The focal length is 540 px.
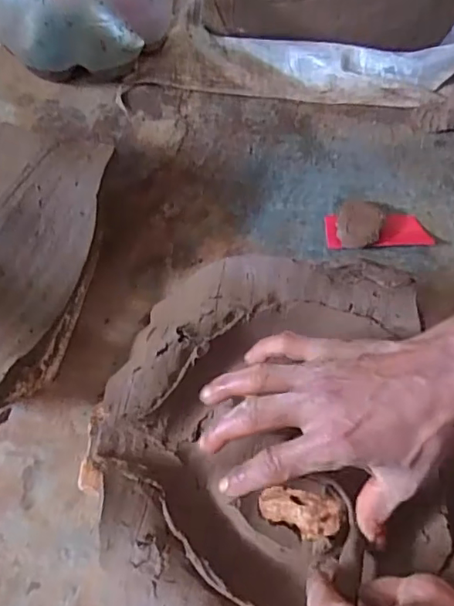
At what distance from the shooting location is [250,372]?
0.389 meters

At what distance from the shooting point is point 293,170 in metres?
0.632

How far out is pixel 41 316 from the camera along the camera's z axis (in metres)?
0.468

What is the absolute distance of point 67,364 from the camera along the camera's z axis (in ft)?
1.664

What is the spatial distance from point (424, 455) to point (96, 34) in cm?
56.6

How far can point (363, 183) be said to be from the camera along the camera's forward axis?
2.059 feet

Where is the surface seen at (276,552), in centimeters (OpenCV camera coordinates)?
(3.5, 17.4, 38.9)

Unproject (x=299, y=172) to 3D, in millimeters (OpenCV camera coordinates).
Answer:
(85, -154, 631)

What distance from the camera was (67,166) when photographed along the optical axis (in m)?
0.527

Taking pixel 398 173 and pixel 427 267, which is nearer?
pixel 427 267

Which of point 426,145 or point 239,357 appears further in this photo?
point 426,145

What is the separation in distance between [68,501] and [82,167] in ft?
1.009

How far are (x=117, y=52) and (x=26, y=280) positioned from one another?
0.331m

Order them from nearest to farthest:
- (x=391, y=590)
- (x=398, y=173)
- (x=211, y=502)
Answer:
1. (x=391, y=590)
2. (x=211, y=502)
3. (x=398, y=173)

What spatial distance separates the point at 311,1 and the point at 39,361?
555mm

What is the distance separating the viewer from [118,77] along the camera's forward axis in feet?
2.236

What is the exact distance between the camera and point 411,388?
1.137ft

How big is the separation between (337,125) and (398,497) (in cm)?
46.0

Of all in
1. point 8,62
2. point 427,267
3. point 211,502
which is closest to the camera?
point 211,502

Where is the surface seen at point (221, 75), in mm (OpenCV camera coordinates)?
(-7, -302, 703)

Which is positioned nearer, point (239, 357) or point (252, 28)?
point (239, 357)

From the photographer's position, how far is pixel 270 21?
2.359 ft

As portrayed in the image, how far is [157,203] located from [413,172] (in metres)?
0.303
